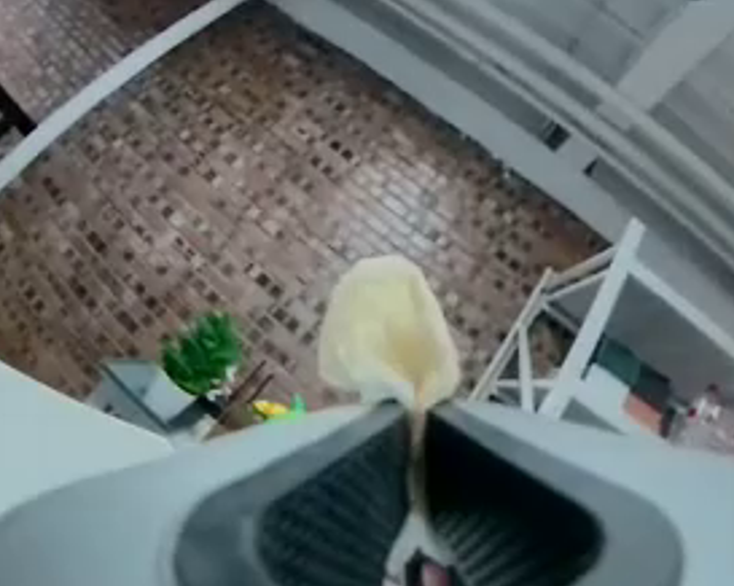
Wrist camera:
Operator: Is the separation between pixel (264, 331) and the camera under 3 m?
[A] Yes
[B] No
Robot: A
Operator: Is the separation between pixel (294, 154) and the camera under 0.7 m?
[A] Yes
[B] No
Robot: B
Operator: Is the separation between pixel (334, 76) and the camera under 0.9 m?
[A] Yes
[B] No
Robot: B
